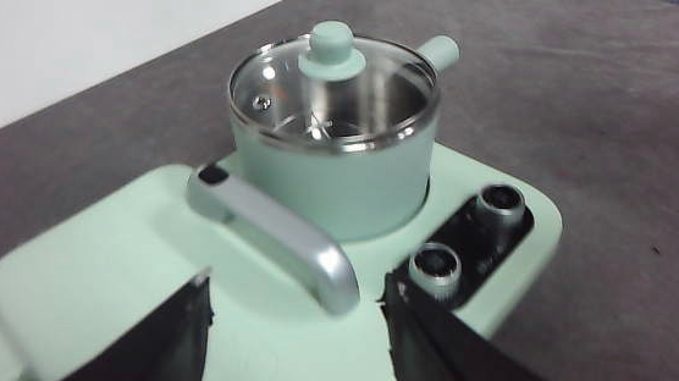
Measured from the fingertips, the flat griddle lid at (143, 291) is 243 millimetres away.
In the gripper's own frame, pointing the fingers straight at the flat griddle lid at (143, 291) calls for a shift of 95 millimetres left and 126 millimetres down.
